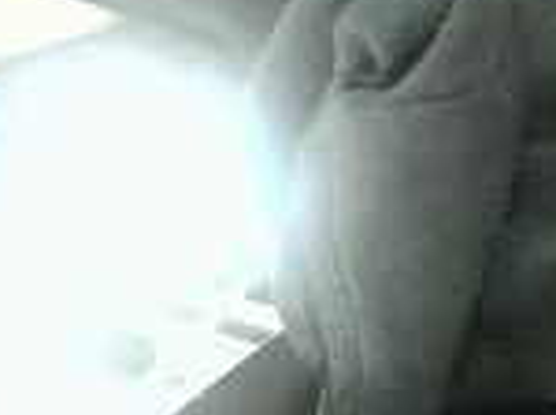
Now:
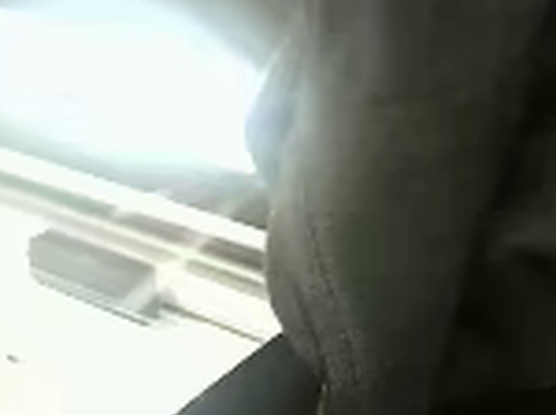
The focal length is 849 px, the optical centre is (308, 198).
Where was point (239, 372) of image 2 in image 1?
on the gripper
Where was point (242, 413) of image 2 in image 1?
on the gripper
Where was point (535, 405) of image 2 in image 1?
on the gripper
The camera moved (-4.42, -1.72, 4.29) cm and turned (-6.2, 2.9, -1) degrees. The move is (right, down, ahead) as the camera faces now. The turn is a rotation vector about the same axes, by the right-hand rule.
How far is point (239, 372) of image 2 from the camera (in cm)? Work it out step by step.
In image 1: it moves with the camera, so can't triangulate
Depth by eye ≈ 12.4 cm
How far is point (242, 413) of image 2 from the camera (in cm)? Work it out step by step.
In image 1: it moves with the camera, so can't triangulate
Depth by eye ≈ 11.0 cm
